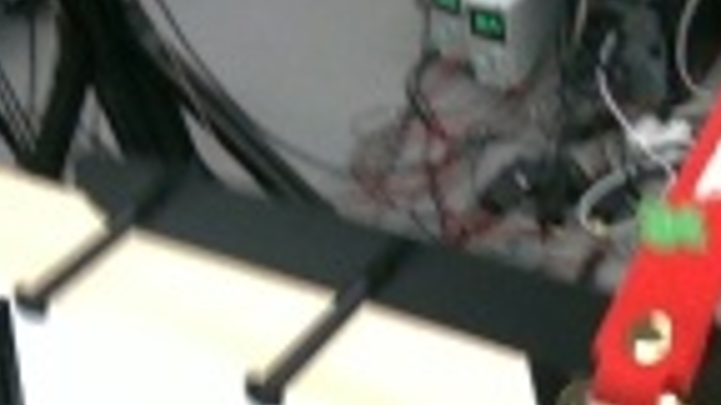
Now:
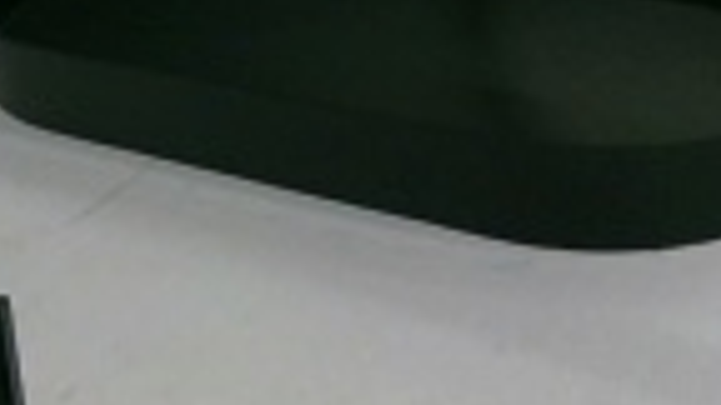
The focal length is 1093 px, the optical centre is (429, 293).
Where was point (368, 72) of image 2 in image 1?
out of view
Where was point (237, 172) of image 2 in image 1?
out of view
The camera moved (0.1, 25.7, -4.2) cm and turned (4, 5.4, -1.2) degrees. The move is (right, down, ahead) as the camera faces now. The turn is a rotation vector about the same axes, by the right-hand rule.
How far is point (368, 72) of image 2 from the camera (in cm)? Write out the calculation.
Match in image 1: out of view, so can't triangulate
Depth ≈ 33.0 cm
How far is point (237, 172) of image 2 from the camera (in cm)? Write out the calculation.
Match in image 1: out of view, so can't triangulate
Depth ≈ 29.4 cm
